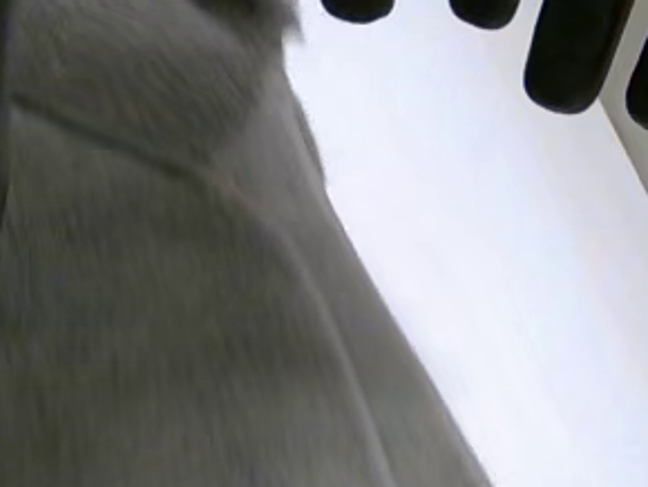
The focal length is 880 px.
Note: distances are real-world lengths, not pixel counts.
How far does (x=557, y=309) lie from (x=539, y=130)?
146 mm

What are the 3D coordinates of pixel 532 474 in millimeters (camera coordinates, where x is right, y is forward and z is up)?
(101, 421, -112)

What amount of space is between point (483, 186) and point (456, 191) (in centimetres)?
2.8

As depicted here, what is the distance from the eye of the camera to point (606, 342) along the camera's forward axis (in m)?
0.51

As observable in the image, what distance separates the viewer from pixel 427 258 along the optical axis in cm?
45.0

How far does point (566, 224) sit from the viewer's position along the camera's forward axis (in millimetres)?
547

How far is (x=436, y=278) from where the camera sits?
0.45 m

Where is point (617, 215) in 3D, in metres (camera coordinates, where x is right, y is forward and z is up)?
(0.202, 0.600, 0.019)

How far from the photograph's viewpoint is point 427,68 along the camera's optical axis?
538 millimetres

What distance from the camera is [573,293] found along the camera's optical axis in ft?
1.69

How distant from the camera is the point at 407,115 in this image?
50.0 cm

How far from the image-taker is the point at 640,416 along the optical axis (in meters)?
0.49

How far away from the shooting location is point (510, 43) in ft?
2.06

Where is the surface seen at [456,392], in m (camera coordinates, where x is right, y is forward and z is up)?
(0.063, 0.416, -0.071)
